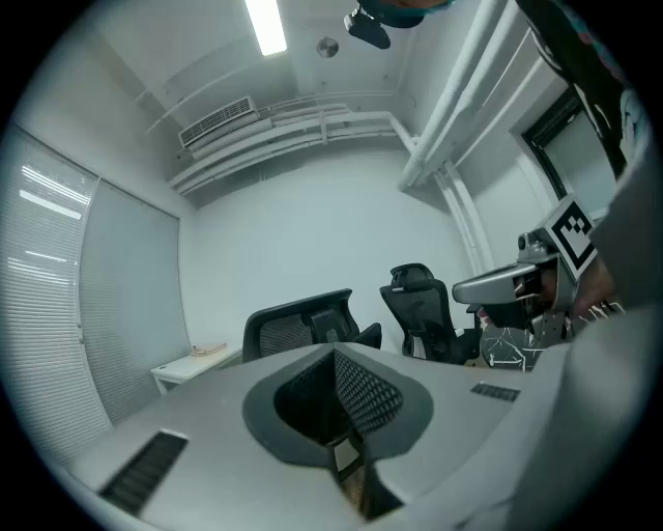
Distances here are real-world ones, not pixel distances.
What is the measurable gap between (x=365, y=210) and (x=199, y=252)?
7.017 ft

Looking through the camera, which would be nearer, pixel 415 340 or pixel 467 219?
pixel 415 340

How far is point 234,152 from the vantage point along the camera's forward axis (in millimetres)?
1425

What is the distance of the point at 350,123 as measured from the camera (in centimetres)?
150.5

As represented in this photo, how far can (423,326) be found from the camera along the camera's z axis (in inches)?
34.50

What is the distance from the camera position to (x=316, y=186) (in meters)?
1.752

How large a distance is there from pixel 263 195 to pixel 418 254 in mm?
1941

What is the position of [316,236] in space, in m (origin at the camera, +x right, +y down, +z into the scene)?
(-0.162, -0.283, 1.644)

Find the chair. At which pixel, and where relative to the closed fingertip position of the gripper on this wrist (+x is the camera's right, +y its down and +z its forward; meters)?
[300,324], offset (-0.076, 0.080, 0.217)

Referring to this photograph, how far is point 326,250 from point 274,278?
63.0 cm

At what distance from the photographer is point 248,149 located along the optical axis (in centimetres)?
145.3

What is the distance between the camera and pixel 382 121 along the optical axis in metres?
1.505

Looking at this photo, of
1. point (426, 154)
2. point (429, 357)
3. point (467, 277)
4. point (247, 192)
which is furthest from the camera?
point (247, 192)

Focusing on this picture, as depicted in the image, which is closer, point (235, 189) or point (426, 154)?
point (426, 154)

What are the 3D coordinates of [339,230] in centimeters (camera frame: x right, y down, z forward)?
(8.1, -35.0, 164.5)

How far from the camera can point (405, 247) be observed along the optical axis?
1.590 m

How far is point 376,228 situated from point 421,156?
2.811ft

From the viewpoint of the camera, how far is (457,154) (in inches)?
48.77

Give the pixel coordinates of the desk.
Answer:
[192,363]
